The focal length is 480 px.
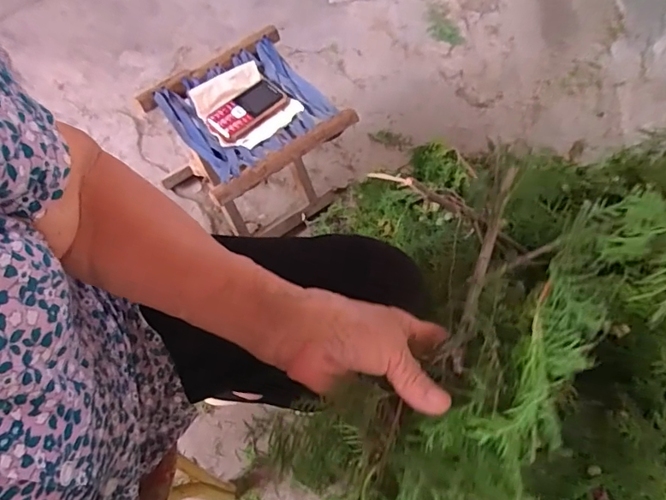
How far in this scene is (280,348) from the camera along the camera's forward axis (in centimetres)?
30.1

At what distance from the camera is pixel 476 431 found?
0.974 feet

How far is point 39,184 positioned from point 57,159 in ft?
0.07

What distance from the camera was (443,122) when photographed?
3.436 ft

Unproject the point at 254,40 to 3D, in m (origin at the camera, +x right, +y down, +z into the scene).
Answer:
(-0.127, -0.328, 0.778)

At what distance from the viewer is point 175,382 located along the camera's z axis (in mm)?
401

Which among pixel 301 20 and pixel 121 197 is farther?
pixel 301 20

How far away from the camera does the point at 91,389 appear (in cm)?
29.2

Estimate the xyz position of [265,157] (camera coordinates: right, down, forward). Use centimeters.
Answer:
(-9.9, -13.2, 70.0)

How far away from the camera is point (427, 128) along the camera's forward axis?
104.2 centimetres

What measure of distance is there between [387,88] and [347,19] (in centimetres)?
20.8

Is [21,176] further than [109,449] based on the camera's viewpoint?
No

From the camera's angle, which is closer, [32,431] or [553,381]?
[32,431]

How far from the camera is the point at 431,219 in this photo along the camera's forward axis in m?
0.79

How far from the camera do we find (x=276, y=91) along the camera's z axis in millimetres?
751

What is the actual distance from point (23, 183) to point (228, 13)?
1.02 m

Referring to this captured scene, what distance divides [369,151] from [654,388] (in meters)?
0.65

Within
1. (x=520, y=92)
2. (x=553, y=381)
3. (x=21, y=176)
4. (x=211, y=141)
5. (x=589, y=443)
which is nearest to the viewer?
(x=21, y=176)

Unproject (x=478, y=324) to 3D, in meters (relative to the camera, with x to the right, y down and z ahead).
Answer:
(0.096, 0.051, 0.339)

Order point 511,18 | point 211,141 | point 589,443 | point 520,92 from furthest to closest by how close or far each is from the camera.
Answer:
point 511,18 > point 520,92 > point 211,141 > point 589,443

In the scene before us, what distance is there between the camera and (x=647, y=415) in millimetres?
515

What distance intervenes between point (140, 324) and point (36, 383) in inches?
5.87

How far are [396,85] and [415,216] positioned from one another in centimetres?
40.8
